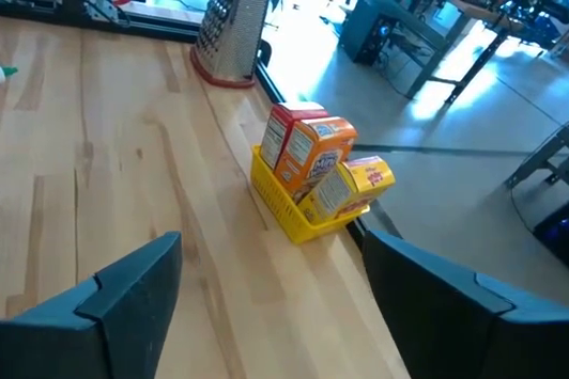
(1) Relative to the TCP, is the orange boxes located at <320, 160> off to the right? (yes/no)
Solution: yes
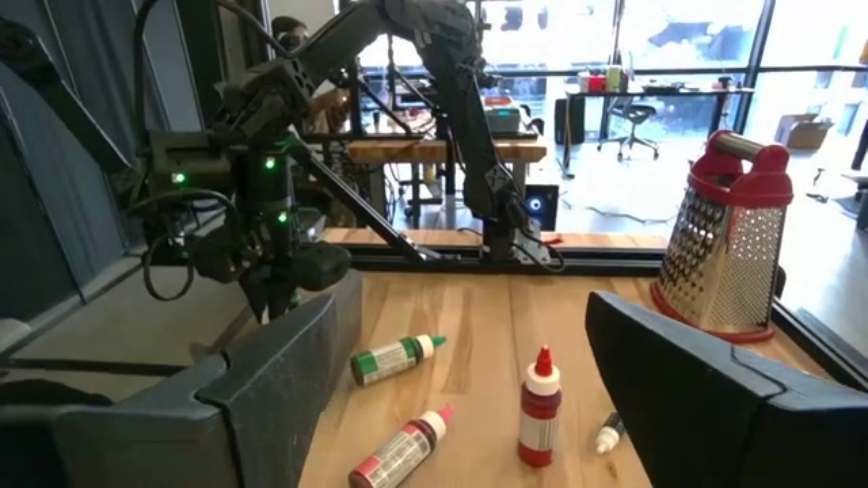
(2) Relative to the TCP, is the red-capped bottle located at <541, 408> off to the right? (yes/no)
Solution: yes
